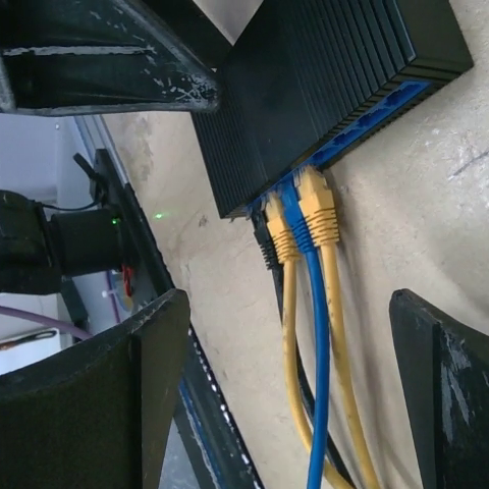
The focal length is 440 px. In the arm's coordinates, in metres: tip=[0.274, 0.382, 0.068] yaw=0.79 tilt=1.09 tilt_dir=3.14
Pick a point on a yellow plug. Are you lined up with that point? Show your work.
Yellow plug: at (314, 194)
Going straight down, the gripper lands at: (398, 303)
Error right in the picture ≈ -0.028 m
Error up in the picture ≈ 0.044 m
Picture right, in the arm's axes = (cos(yaw), sin(yaw)) = (cos(0.79), sin(0.79)) = (0.704, 0.710)
Picture up, in the arm's axes = (-sin(yaw), cos(yaw)) = (-0.710, 0.704)
Move = error right × picture right + error up × picture up = -0.028 × (0.704, 0.710) + 0.044 × (-0.710, 0.704) = (-0.051, 0.011) m
Target = tip + move = (0.274, 0.382) + (-0.051, 0.011) = (0.223, 0.393) m
Distance to move = √((-0.051)² + 0.011²) = 0.052 m
Lined up (within 0.02 m)? 0.052 ≥ 0.02, so no
